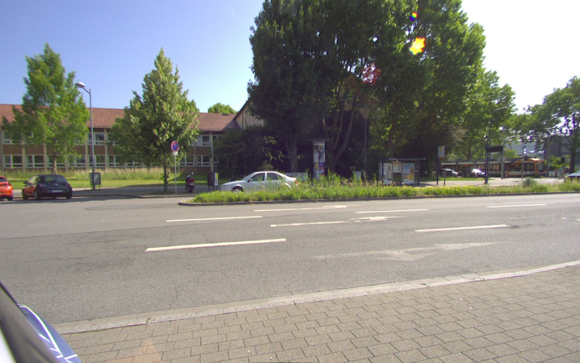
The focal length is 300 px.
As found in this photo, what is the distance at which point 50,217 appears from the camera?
31.3 ft

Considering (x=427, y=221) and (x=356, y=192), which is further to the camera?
(x=356, y=192)

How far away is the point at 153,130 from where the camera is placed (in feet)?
56.1

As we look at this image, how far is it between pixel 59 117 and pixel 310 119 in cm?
2647

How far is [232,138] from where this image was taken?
35.4 m

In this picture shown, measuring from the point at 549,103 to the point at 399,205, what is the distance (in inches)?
2732

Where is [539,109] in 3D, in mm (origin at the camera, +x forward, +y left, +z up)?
(63396, -53549, 14387)

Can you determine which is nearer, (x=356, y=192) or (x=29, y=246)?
(x=29, y=246)

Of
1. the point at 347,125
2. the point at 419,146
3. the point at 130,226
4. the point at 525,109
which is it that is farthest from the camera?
the point at 525,109

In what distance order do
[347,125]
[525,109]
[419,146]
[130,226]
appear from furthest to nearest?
[525,109]
[347,125]
[419,146]
[130,226]

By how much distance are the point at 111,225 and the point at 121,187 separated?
775 inches

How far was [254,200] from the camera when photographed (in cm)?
1298

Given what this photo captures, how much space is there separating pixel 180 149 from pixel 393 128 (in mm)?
24576

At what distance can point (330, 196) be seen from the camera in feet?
45.1

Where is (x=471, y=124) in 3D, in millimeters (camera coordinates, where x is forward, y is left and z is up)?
(46580, -28763, 8376)

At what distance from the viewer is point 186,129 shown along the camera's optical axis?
19.3 meters

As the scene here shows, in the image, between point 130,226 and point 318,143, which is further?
point 318,143

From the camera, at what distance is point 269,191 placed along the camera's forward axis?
14.1 m

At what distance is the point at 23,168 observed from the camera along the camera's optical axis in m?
46.6

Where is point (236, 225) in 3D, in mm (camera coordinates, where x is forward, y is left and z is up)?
(8262, 1335, -1188)

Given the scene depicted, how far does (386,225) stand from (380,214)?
1794mm

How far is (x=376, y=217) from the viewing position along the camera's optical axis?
9.44 m

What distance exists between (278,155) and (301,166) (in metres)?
2.98
